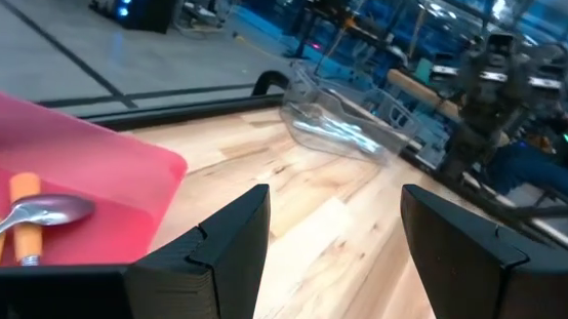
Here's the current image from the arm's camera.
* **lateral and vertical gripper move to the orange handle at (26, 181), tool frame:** Left 24 centimetres; down 7 centimetres
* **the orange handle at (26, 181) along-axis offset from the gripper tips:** 15 centimetres
